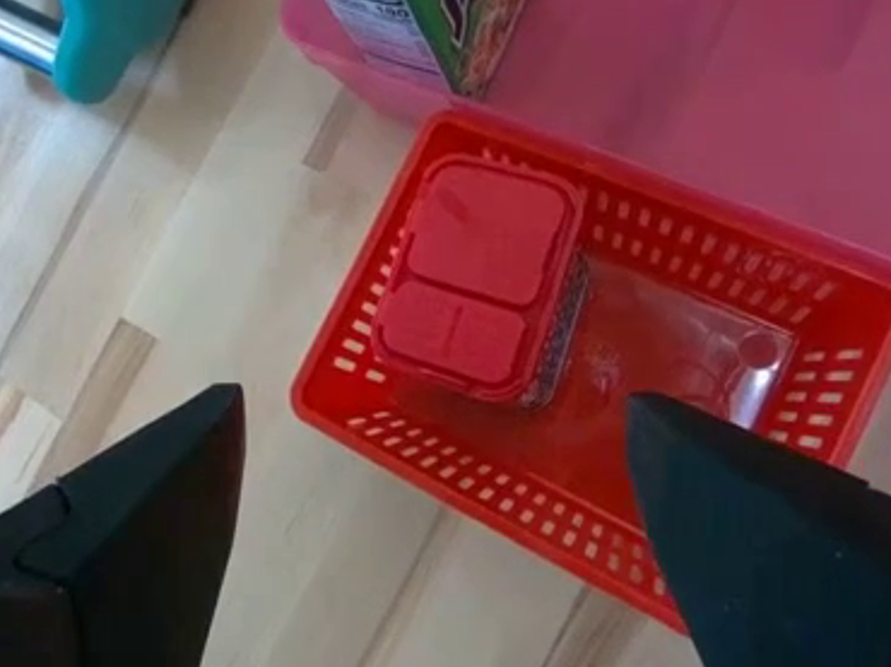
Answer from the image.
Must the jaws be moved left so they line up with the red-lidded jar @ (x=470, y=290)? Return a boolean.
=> false
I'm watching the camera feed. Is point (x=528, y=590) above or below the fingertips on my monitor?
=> below
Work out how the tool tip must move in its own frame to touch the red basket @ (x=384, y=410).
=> left: 0.4 cm, down: 8.3 cm, forward: 15.2 cm
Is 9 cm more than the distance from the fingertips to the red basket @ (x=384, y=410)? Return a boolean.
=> false
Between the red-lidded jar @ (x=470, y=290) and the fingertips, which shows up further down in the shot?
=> the fingertips
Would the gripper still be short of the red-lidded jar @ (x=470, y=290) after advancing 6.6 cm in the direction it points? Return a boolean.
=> true
